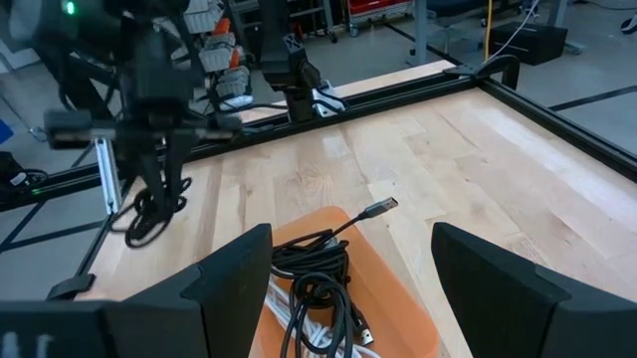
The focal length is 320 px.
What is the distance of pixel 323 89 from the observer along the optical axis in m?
0.67

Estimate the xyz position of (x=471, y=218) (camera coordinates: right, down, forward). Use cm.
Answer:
(18.0, 4.6, 37.9)

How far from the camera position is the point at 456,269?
0.291ft

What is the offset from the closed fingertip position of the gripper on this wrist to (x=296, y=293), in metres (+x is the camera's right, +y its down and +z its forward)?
(-0.032, 0.085, 0.182)

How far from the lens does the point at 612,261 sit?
0.994 feet

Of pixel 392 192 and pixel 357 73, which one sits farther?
pixel 357 73

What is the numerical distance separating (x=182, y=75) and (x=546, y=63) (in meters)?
2.78

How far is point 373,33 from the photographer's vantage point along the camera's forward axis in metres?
3.52

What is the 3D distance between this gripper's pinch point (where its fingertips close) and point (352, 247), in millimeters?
225

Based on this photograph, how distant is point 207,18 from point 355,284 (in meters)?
2.29

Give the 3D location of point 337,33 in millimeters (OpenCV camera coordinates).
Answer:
(204, -1629, 3562)

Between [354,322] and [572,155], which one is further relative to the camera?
[572,155]

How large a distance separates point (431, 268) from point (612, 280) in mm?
156

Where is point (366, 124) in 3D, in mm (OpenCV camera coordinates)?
(87, -101, 595)

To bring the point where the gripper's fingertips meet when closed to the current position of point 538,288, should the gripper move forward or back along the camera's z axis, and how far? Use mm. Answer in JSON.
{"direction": "back", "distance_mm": 48}

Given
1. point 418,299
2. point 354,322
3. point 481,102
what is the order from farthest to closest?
point 481,102, point 418,299, point 354,322

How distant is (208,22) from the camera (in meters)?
2.14

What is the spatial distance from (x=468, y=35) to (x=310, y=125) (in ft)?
9.86

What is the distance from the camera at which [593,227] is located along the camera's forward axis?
0.34 m

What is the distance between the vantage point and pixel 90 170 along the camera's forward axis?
0.62 m

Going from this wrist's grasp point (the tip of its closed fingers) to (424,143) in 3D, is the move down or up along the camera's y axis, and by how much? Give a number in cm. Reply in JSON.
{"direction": "up", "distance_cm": 7.6}

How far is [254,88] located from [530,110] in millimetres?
2509

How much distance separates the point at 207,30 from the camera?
2156 millimetres

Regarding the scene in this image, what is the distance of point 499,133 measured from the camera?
49.8 centimetres

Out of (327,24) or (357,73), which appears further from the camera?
(327,24)

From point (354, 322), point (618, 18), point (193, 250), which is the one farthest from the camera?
point (618, 18)

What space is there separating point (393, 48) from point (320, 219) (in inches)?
120.18
